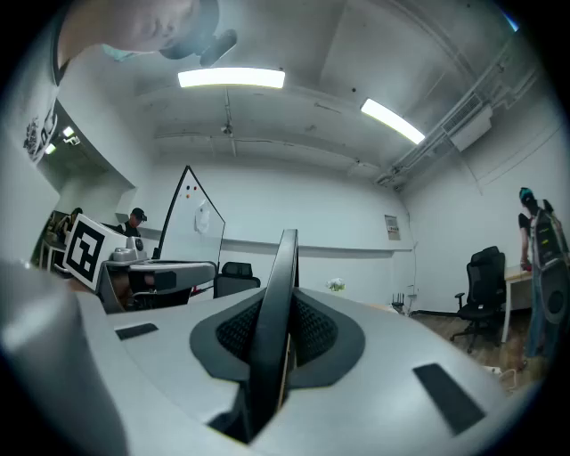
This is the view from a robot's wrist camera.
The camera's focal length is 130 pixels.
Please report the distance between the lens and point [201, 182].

Maybe 203 cm.

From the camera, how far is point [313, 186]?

Somewhere near 237 cm.

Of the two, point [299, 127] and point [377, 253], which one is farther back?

Point [377, 253], I'd say.

